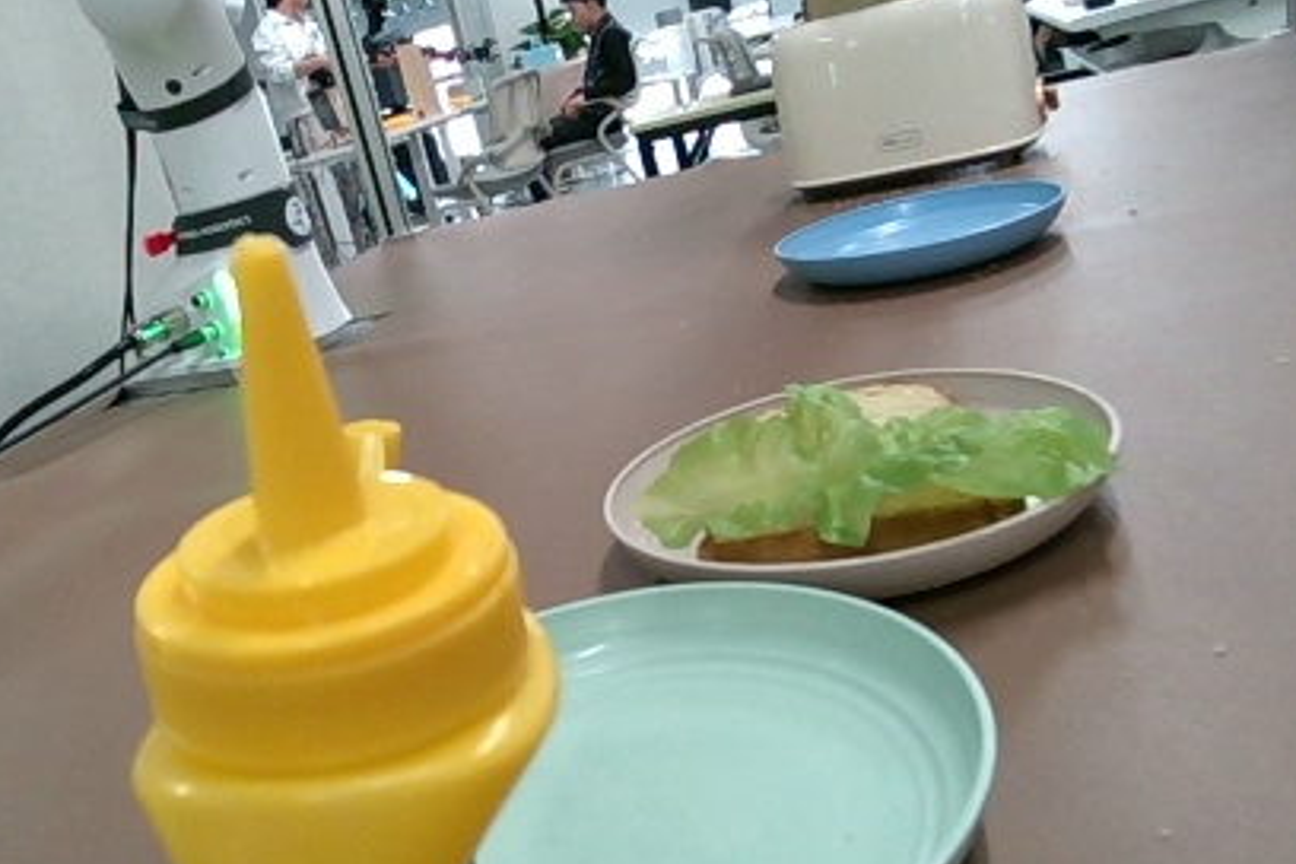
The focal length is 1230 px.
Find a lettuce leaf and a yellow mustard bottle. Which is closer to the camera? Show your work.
Lettuce leaf: at (811, 462), depth ≈ 45.0 cm
Yellow mustard bottle: at (344, 652), depth ≈ 10.8 cm
Depths: 10.8 < 45.0
Answer: yellow mustard bottle
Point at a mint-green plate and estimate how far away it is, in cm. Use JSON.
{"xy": [748, 802], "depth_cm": 33.2}
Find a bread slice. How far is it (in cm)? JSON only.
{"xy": [925, 516], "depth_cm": 42.5}
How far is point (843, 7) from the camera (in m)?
1.190
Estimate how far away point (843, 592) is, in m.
0.409
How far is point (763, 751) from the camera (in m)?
0.352
